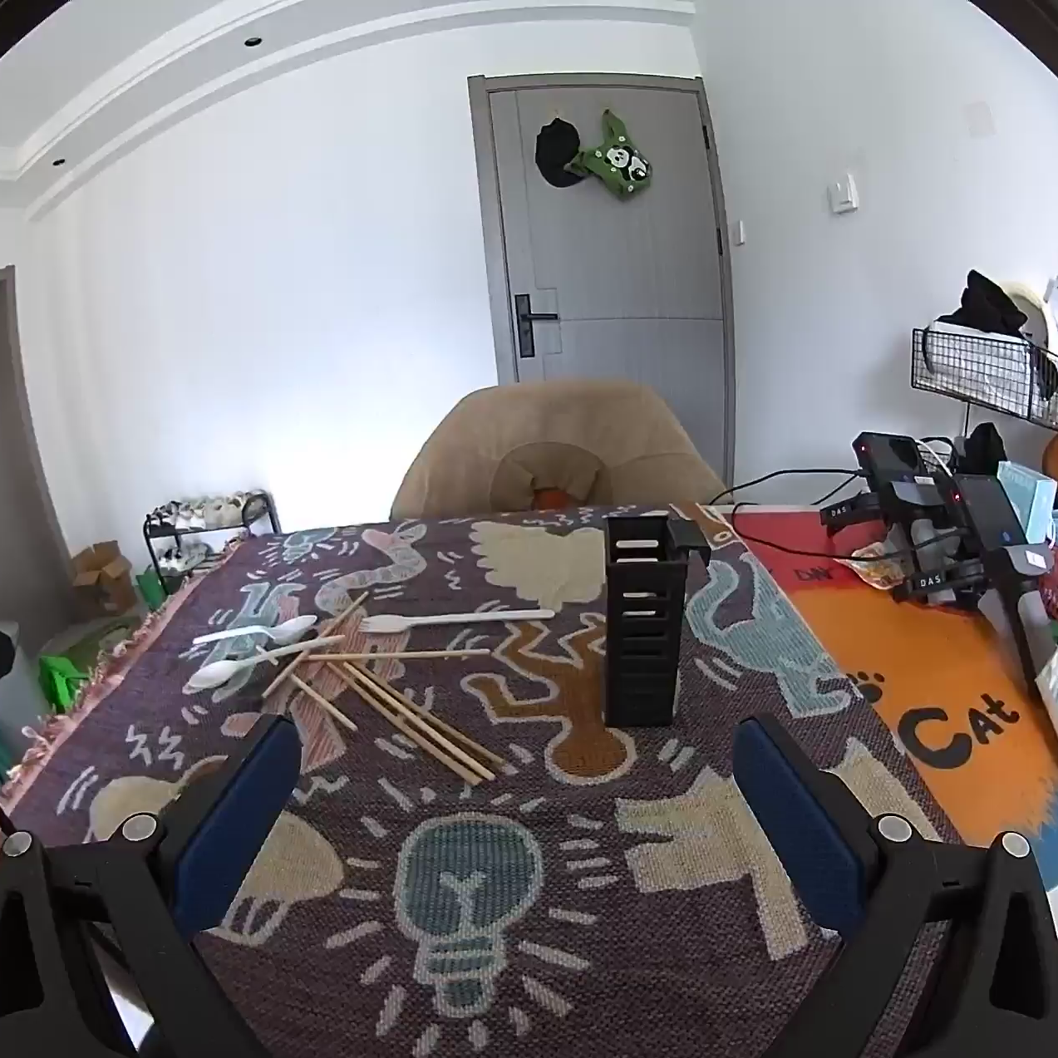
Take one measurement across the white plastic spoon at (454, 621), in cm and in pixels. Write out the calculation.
Actual size ~ 17.7 cm
Edge pixels: (360, 625), (547, 618)
Size in the image = sqrt((547 - 360)**2 + (625 - 618)**2) = 187 px
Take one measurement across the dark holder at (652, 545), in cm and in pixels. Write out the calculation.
Actual size ~ 14.0 cm
Edge pixels: (657, 516), (657, 726)
Size in the image = 726 - 516 = 210 px
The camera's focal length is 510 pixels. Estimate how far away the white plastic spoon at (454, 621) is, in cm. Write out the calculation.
Distance from the camera = focal length * actual size / size in the image = 510 * 17.7 / 187 = 48.3 cm
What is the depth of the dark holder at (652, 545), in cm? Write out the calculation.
Distance from the camera = focal length * actual size / size in the image = 510 * 14.0 / 210 = 34.0 cm
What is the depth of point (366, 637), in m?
0.46
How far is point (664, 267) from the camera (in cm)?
155.1
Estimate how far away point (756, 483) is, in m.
1.62
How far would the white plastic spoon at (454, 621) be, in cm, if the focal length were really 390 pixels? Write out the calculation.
Distance from the camera = focal length * actual size / size in the image = 390 * 17.7 / 187 = 36.9 cm
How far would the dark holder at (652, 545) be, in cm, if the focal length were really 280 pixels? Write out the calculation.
Distance from the camera = focal length * actual size / size in the image = 280 * 14.0 / 210 = 18.7 cm
